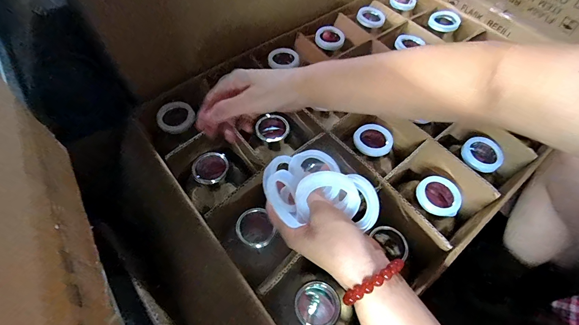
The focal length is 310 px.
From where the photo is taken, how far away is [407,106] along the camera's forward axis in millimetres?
352

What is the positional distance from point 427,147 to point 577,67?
0.798ft

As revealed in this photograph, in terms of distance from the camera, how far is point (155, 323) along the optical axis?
0.414m

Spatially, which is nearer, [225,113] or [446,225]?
[225,113]

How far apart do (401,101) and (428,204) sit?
15.5 centimetres

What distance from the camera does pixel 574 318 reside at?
1.458ft

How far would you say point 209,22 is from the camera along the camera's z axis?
51.8 centimetres

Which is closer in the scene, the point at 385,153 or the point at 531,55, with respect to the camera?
the point at 531,55

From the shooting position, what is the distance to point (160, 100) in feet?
1.567

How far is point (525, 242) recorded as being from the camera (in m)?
0.551

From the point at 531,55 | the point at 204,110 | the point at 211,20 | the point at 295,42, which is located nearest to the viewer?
the point at 531,55

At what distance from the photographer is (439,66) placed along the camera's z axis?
0.319 meters

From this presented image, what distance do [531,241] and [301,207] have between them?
0.487 metres

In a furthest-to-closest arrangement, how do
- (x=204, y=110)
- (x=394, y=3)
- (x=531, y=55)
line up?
(x=394, y=3) → (x=204, y=110) → (x=531, y=55)

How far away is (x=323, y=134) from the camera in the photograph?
1.507 ft

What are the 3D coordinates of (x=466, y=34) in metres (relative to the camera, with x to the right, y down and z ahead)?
(0.382, -0.276, 0.664)

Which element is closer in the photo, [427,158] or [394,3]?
[427,158]

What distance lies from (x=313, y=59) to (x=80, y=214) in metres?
0.478

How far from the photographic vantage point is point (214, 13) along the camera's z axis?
51.9 cm

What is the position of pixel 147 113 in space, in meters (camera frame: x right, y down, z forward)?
(-0.216, -0.075, 0.469)

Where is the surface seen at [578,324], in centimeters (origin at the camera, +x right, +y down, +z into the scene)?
(41.1, 23.0, 43.8)

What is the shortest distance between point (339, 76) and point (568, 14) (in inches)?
21.92

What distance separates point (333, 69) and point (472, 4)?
59.5 centimetres
